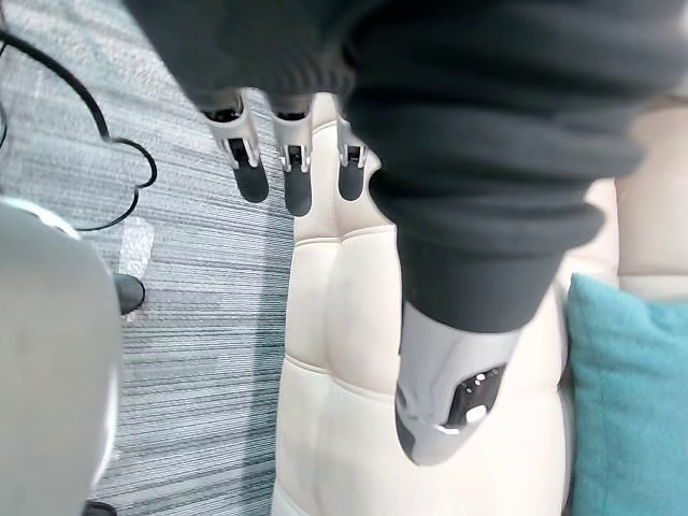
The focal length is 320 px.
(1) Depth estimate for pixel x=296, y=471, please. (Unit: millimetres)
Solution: About 494 mm from the camera.
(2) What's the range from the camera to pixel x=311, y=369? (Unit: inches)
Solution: It's about 19.3 in away.
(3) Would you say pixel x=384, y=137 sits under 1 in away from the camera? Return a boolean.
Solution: False
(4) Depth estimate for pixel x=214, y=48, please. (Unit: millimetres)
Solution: It's 71 mm away.
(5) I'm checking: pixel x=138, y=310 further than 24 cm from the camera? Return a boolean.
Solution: True
